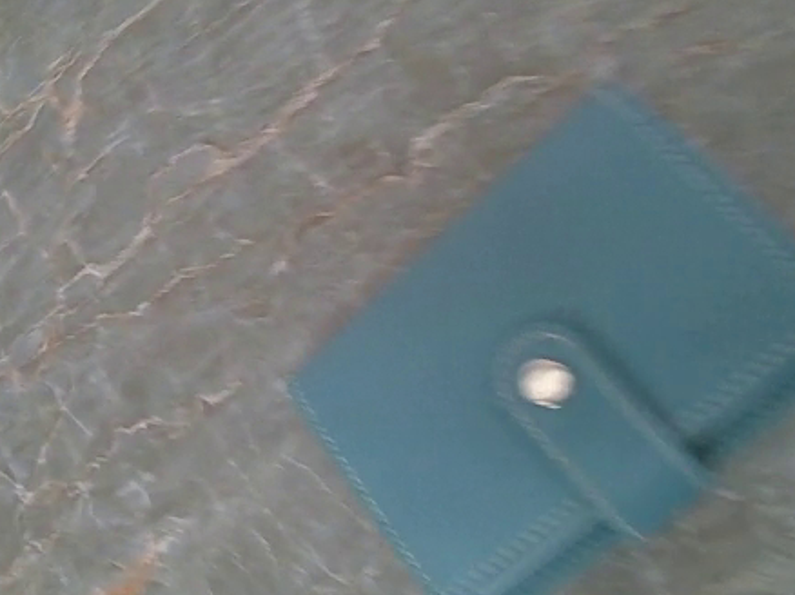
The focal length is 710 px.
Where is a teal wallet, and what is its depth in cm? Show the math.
Pixel: (550, 383)
Opposite edges: (385, 532), (750, 199)
Span in the image = sqrt((750 - 385)^2 + (532 - 199)^2) = 494 px
Physical span: about 10.6 cm
Depth = focal length * physical span / span in the image = 710 * 10.6 / 494 = 15.2 cm
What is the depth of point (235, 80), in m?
0.223
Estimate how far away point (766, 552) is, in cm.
14.7
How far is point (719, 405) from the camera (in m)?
0.140
